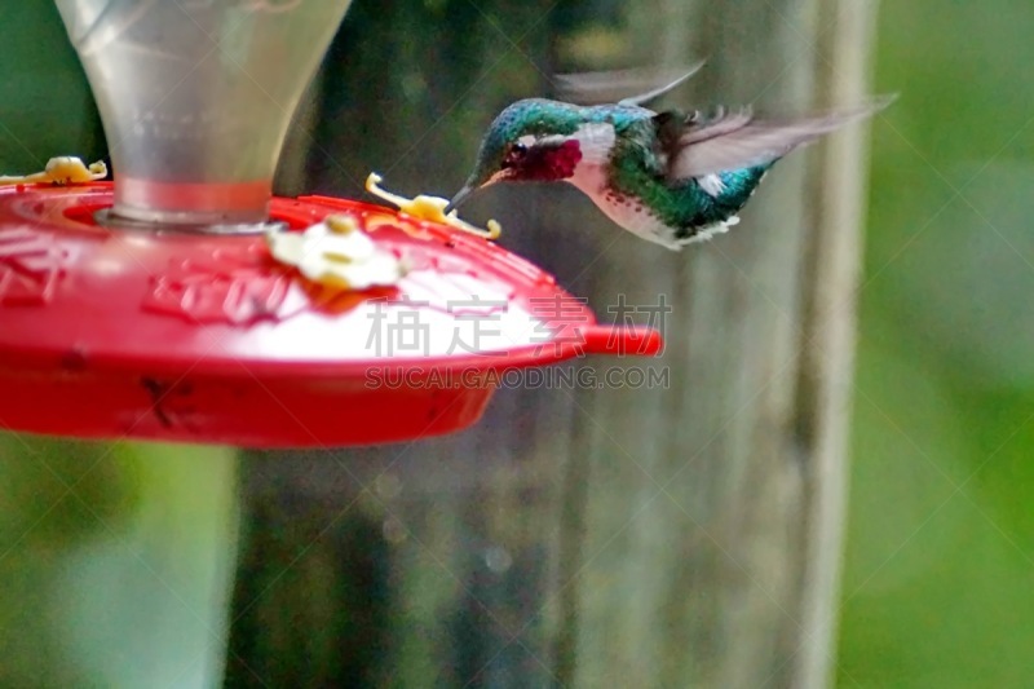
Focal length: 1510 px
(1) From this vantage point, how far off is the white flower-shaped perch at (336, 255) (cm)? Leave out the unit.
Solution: 27.4
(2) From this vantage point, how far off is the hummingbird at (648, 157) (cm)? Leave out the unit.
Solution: 36.9
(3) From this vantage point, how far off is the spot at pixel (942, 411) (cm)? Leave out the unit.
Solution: 44.3
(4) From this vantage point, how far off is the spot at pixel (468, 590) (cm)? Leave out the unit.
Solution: 44.7
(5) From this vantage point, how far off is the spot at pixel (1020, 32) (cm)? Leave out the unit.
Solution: 42.3
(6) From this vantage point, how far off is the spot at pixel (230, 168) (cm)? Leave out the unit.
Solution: 31.4
